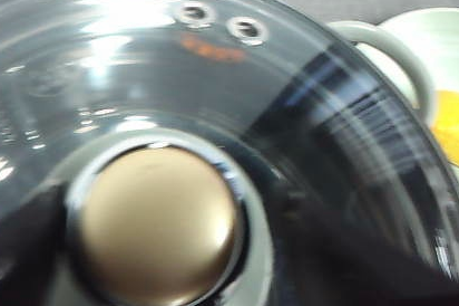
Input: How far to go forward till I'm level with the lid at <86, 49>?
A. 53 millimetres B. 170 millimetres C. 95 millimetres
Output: C
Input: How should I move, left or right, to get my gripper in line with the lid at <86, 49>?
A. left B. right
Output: A
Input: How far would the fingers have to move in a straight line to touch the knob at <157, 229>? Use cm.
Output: 1.1 centimetres
